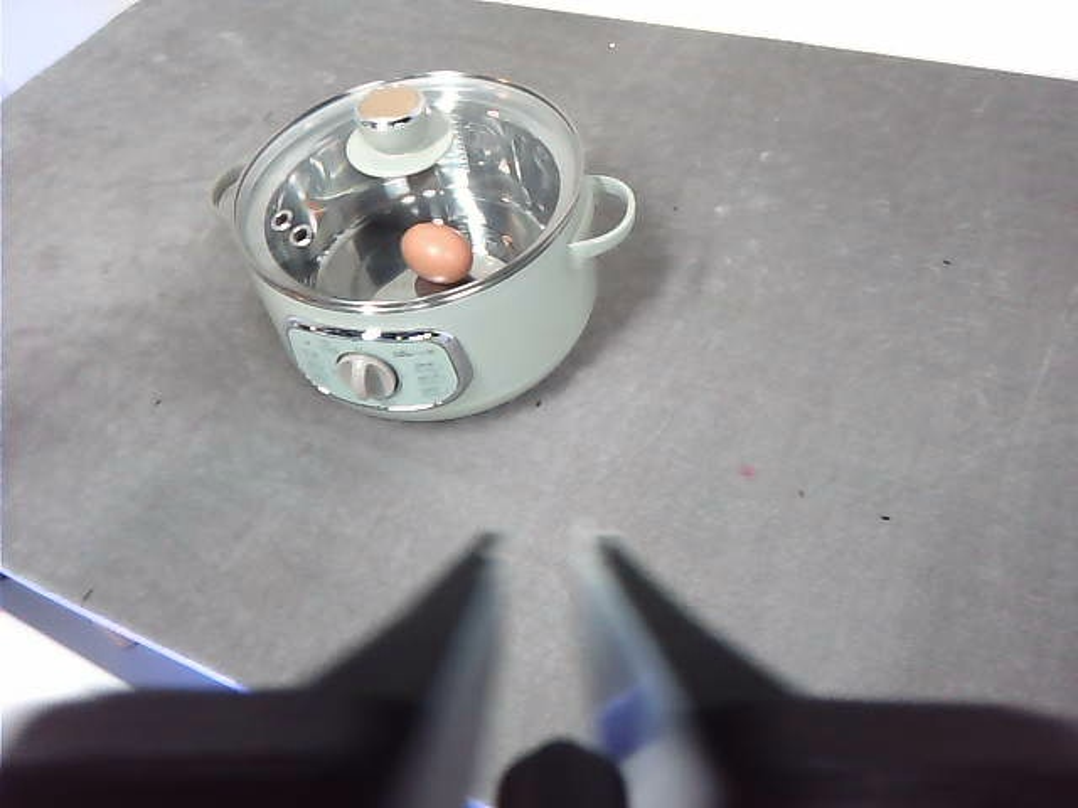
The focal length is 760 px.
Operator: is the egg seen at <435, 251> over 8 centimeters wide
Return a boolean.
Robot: False
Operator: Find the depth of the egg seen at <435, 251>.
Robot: Around 52.1 centimeters
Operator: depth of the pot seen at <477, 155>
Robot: Around 56.4 centimeters
